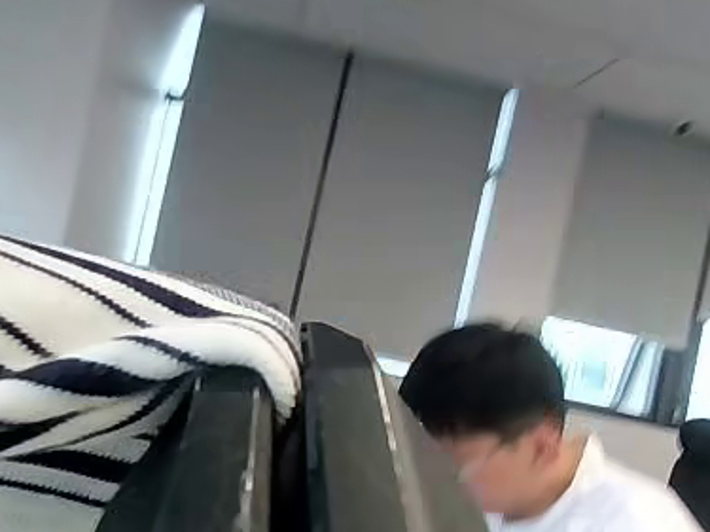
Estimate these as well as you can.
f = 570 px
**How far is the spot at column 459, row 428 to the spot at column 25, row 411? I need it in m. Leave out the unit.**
0.772

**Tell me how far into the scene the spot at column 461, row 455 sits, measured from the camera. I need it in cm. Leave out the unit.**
78.9

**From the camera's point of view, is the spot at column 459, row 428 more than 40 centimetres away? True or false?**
True.

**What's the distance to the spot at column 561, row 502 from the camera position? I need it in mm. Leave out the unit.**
816

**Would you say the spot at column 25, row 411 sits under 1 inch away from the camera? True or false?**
False.

